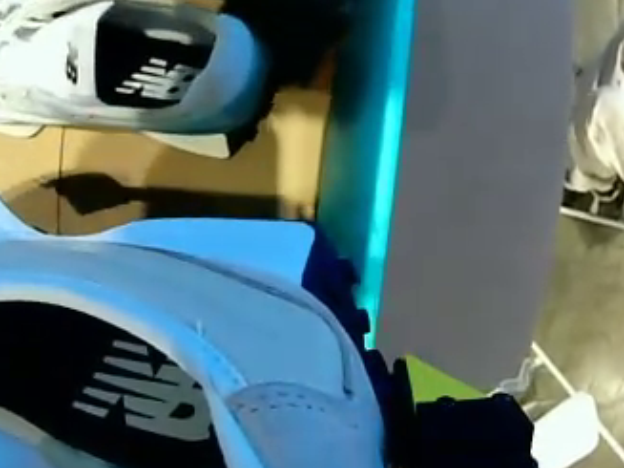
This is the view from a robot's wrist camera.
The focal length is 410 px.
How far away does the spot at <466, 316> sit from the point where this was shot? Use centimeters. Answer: 35.0 centimeters
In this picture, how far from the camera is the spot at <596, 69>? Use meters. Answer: 0.834 meters
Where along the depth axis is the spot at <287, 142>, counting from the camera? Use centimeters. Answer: 29.3 centimeters
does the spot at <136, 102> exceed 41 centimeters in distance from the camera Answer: No
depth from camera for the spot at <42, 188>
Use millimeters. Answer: 274 millimeters
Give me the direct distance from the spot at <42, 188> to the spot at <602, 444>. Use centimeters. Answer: 250.7 centimeters
